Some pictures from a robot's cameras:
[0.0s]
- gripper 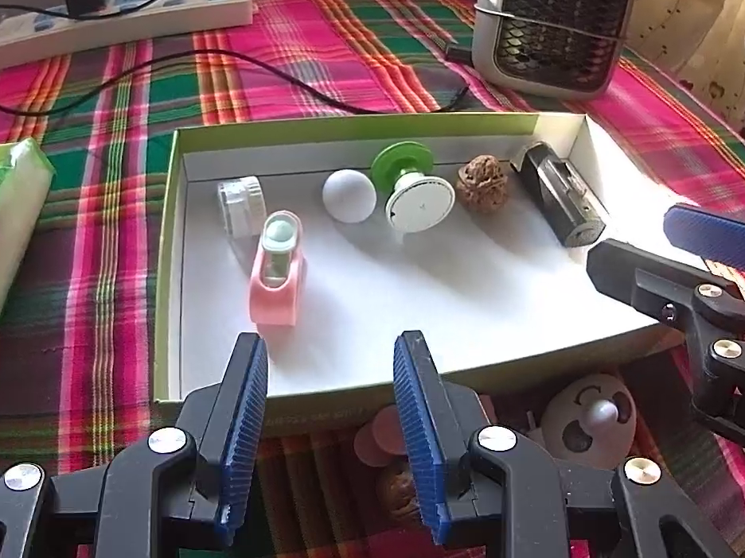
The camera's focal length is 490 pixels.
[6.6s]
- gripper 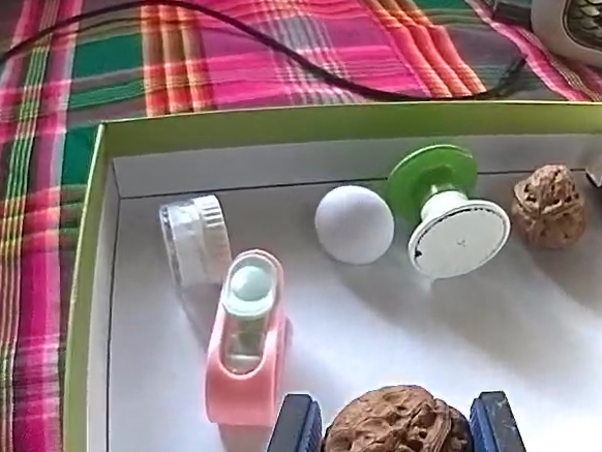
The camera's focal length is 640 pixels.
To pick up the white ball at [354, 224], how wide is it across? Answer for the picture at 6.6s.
0.026m
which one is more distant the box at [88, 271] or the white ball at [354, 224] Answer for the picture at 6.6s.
the white ball
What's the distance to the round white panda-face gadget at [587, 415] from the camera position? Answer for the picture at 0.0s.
0.149m
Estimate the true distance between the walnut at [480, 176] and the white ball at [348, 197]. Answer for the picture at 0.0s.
0.066m
